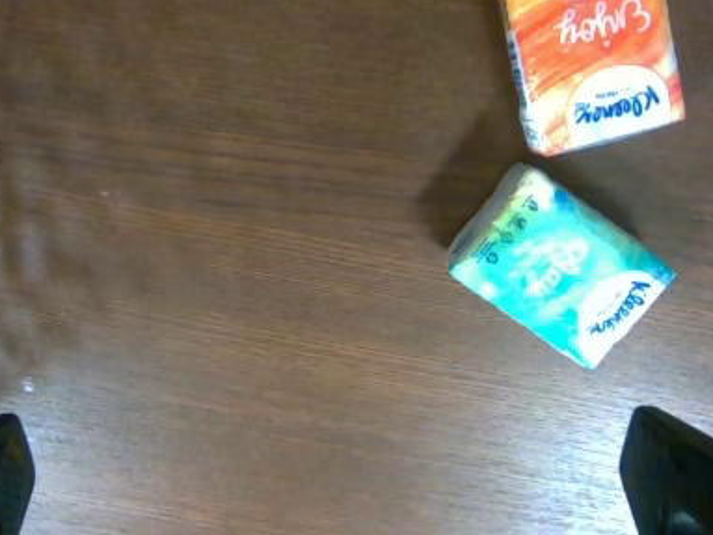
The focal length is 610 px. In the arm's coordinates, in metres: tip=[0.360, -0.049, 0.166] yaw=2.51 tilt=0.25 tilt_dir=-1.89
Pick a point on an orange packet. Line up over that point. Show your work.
Orange packet: at (592, 53)
Spot straight below the gripper: (361, 220)
Offset right in the picture ≈ 0.083 m
Offset up in the picture ≈ 0.069 m
Picture right, in the arm's axes = (cos(yaw), sin(yaw)) = (cos(2.51), sin(2.51)) = (-0.807, 0.590)
Picture up, in the arm's axes = (-sin(yaw), cos(yaw)) = (-0.590, -0.807)
Move = offset right * picture right + offset up * picture up = 0.083 * (-0.807, 0.590) + 0.069 * (-0.590, -0.807) = (-0.108, -0.007) m
Goal = tip + move = (0.360, -0.049) + (-0.108, -0.007) = (0.252, -0.056) m
Distance to move = sqrt((-0.108)^2 + (-0.007)^2) = 0.108 m
Lined up to begin with (within 0.02 m)? 0.108 >= 0.02, so no
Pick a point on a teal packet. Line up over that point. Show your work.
Teal packet: at (542, 256)
Spot straight below the gripper: (361, 220)
Offset right in the picture ≈ 0.072 m
Offset up in the picture ≈ -0.007 m
Picture right, in the arm's axes = (cos(yaw), sin(yaw)) = (cos(2.51), sin(2.51)) = (-0.807, 0.590)
Picture up, in the arm's axes = (-sin(yaw), cos(yaw)) = (-0.590, -0.807)
Move = offset right * picture right + offset up * picture up = 0.072 * (-0.807, 0.590) + (-0.007) * (-0.590, -0.807) = (-0.054, 0.048) m
Goal = tip + move = (0.360, -0.049) + (-0.054, 0.048) = (0.306, -0.001) m
Distance to move = sqrt((-0.054)^2 + 0.048^2) = 0.072 m
Lined up to begin with (within 0.02 m)? 0.072 >= 0.02, so no
